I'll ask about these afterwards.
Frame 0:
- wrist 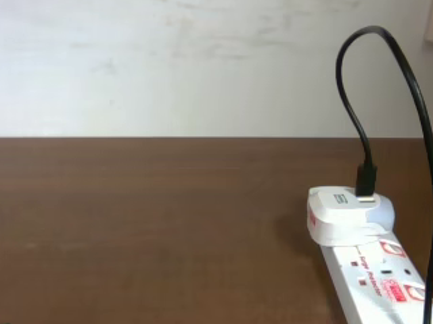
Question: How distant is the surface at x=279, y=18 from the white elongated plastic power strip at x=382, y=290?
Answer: Best guess: 377 millimeters.

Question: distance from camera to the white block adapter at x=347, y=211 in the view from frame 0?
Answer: Approximately 356 millimeters.

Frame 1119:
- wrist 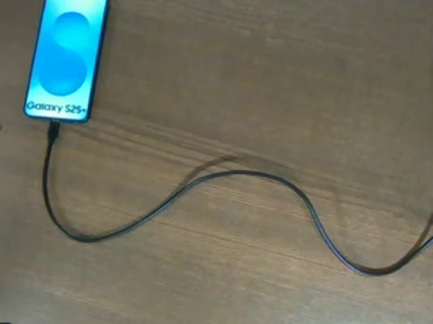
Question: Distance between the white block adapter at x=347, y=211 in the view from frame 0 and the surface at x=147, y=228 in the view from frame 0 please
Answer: About 189 millimeters.

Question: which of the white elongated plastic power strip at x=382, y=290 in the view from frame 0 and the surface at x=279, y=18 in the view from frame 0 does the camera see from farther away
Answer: I'd go with the surface at x=279, y=18 in the view from frame 0.

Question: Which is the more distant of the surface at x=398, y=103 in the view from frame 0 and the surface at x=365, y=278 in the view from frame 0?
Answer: Farther: the surface at x=398, y=103 in the view from frame 0

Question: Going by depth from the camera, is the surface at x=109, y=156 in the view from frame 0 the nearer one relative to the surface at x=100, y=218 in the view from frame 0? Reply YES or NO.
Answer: NO

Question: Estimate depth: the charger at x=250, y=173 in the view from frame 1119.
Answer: Around 492 millimeters.

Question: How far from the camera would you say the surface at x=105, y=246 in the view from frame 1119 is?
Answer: Estimated at 482 millimeters.

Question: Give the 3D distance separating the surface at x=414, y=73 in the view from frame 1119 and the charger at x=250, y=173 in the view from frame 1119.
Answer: Roughly 227 millimeters in a straight line.

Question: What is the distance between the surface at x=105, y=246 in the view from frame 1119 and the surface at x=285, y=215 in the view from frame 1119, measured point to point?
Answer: About 199 millimeters.

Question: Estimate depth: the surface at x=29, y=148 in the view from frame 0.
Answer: The camera is 590 millimeters from the surface at x=29, y=148 in the view from frame 0.

